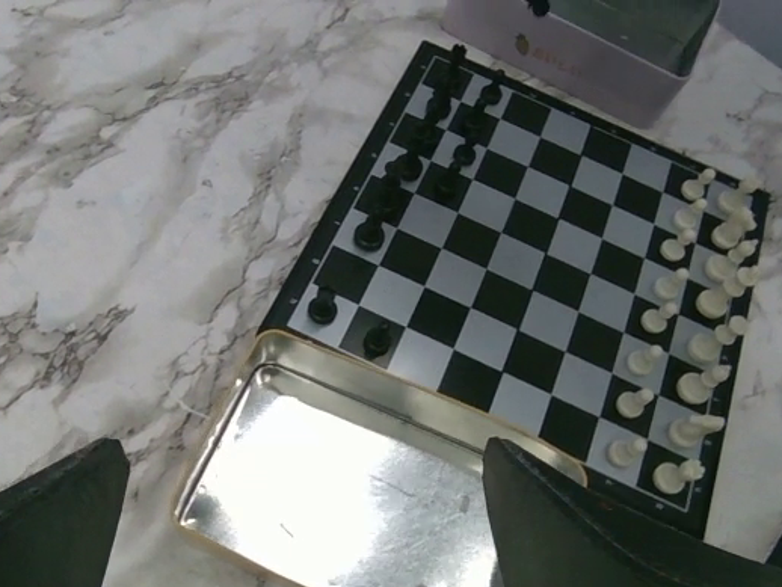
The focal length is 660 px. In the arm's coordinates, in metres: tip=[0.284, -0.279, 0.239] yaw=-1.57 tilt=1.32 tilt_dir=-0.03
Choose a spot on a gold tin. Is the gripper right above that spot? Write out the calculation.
Gold tin: at (367, 498)
Where the gripper would land: (263, 574)
Offset right in the picture ≈ 0.057 m
Offset up in the picture ≈ 0.045 m
Picture right, in the arm's axes = (cos(yaw), sin(yaw)) = (cos(-1.57), sin(-1.57)) = (0.001, -1.000)
Picture up, in the arm's axes = (-sin(yaw), cos(yaw)) = (1.000, 0.001)
Move = offset right × picture right + offset up × picture up = 0.057 × (0.001, -1.000) + 0.045 × (1.000, 0.001) = (0.045, -0.057) m
Goal = tip + move = (0.284, -0.279) + (0.045, -0.057) = (0.329, -0.336) m
Length of the move = √(0.045² + (-0.057)²) = 0.073 m
Lined up (within 0.02 m)? 0.073 ≥ 0.02, so no
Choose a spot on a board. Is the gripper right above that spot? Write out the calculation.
Board: at (533, 287)
Where the gripper would land: (263, 574)
Offset right in the picture ≈ 0.165 m
Offset up in the picture ≈ 0.181 m
Picture right, in the arm's axes = (cos(yaw), sin(yaw)) = (cos(-1.57), sin(-1.57)) = (0.001, -1.000)
Picture up, in the arm's axes = (-sin(yaw), cos(yaw)) = (1.000, 0.001)
Move = offset right × picture right + offset up × picture up = 0.165 × (0.001, -1.000) + 0.181 × (1.000, 0.001) = (0.181, -0.165) m
Goal = tip + move = (0.284, -0.279) + (0.181, -0.165) = (0.465, -0.444) m
Length of the move = √(0.181² + (-0.165)²) = 0.245 m
Lined up (within 0.02 m)? 0.245 ≥ 0.02, so no
